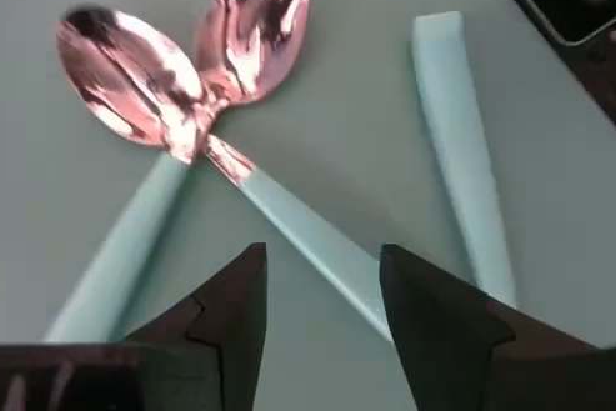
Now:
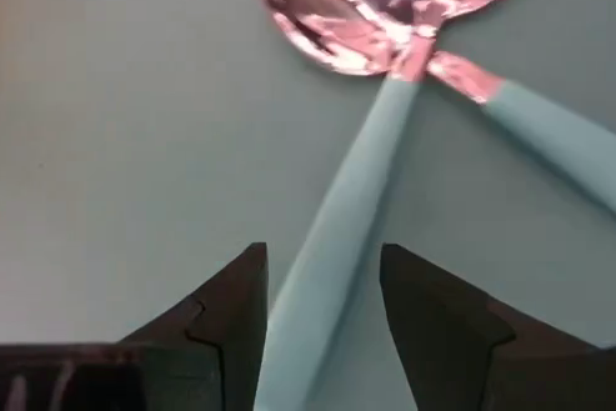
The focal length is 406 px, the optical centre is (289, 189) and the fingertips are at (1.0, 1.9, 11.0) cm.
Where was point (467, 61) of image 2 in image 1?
[232, 148]
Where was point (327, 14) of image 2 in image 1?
[112, 89]
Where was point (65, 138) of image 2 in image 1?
out of view
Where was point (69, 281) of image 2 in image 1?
out of view
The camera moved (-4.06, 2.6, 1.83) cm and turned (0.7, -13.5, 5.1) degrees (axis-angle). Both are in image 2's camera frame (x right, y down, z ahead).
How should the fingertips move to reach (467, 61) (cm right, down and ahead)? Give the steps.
Same point in image 1: (232, 148)
Lens distortion: small
With the camera's turn undone = (232, 148) rotated by (-0.7, 13.5, -5.1) degrees = (325, 154)
Disparity in x = 325 − 467 = -142 px
Pixels from centre = 325 − 289 = 36 px
Depth = (focal length × move right − pixels from centre × move ahead) / disparity = (406 × (-4.06) − 36 × 1.83) / (-142) = (-1648.36 − 65.88) / (-142) = -1714.24 / (-142) = 12.1 cm
Right of the camera = (x − centre x) × depth / focal length = (467 − 289) × 12.1 / 406 = 5.3 cm
Down from the camera = (y − centre y) × depth / focal length = (61 − 189) × 12.1 / 406 = -3.8 cm
Offset = (right, down, depth) − fingertips = (5.3, -3.8, 12.1) − (1.0, 1.9, 11.0) = (4.3, -5.7, 1.1) cm
Between the fingers? no
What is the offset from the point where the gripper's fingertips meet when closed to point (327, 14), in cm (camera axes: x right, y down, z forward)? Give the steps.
Same point in image 1: (112, 89)
Lens distortion: small
With the camera's turn undone = (112, 89) rotated by (-0.7, 13.5, -5.1) degrees = (210, 112)
Disparity in x = 210 − 327 = -117 px
Pixels from centre = 210 − 289 = -79 px
Depth = (focal length × move right − pixels from centre × move ahead) / disparity = (406 × (-4.06) − (-79) × 1.83) / (-117) = (-1648.36 − (-144.57)) / (-117) = -1503.79 / (-117) = 12.9 cm
Right of the camera = (x − centre x) × depth / focal length = (327 − 289) × 12.9 / 406 = 1.2 cm
Down from the camera = (y − centre y) × depth / focal length = (14 − 189) × 12.9 / 406 = -5.6 cm
Offset = (right, down, depth) − fingertips = (1.2, -5.6, 12.9) − (1.0, 1.9, 11.0) = (0.2, -7.5, 1.9) cm
Between the fingers? no
